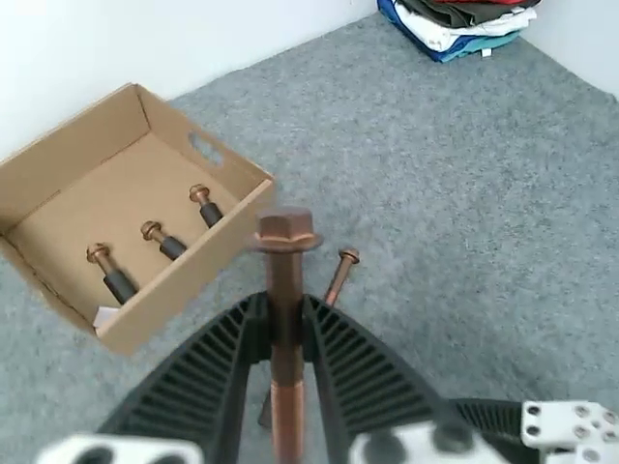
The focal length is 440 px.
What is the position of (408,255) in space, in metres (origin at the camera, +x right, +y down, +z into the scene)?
(0.100, 0.024, 0.436)

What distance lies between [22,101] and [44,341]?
234 millimetres

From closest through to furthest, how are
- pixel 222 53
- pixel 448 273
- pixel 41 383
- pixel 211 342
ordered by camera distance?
1. pixel 211 342
2. pixel 41 383
3. pixel 448 273
4. pixel 222 53

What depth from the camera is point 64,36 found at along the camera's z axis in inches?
15.98

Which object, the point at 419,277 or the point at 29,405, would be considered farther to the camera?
the point at 419,277

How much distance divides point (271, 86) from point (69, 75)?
22.3 centimetres

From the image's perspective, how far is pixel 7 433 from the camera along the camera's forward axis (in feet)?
1.07

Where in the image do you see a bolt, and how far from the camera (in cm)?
[285,232], 11.9 cm

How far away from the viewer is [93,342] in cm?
36.8

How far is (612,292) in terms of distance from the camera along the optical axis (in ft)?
1.42

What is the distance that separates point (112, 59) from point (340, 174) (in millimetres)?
266

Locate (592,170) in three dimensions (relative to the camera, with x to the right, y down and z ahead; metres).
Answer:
(0.334, -0.072, 0.515)

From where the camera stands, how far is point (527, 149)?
52.4 centimetres

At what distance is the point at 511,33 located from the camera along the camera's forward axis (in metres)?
0.60

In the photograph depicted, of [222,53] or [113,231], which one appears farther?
[222,53]

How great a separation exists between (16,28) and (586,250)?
1.909 ft

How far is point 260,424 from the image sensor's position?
33.9 cm

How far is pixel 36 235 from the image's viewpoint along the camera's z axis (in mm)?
413
